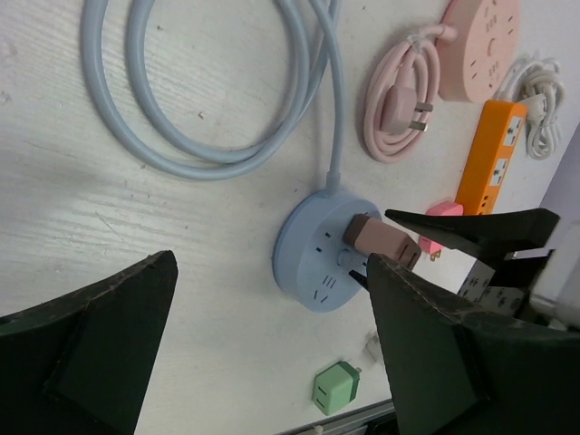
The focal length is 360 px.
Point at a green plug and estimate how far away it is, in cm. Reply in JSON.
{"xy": [337, 382], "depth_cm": 37.4}
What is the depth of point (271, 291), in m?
0.29
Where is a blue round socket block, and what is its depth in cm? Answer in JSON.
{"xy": [309, 272], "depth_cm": 26.7}
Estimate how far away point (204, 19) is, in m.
0.18
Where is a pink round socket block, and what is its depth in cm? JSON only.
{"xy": [476, 61], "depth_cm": 31.6}
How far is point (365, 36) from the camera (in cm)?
26.1
